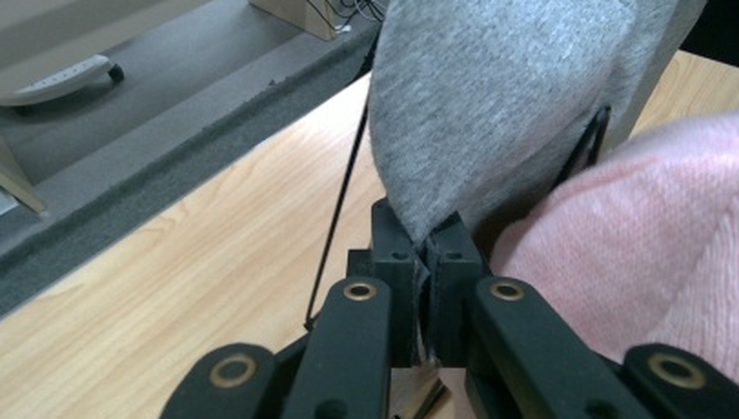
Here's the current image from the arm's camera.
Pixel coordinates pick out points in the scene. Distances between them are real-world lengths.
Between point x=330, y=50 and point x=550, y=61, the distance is 1.57 m.
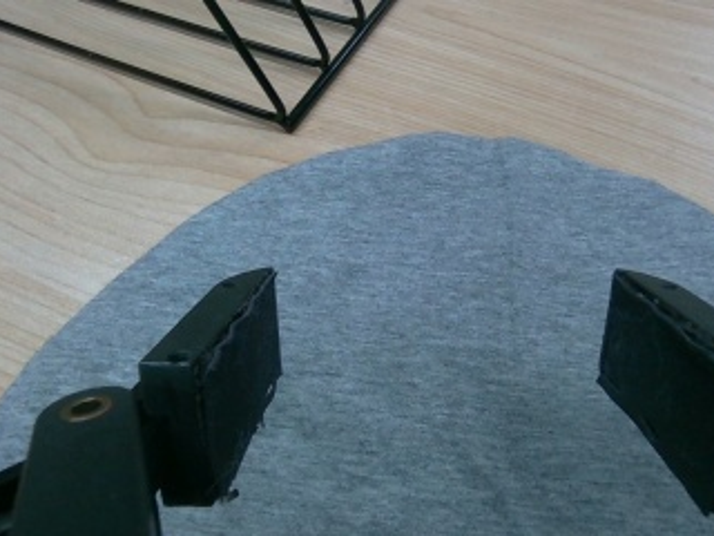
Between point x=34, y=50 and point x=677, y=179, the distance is 0.26 m.
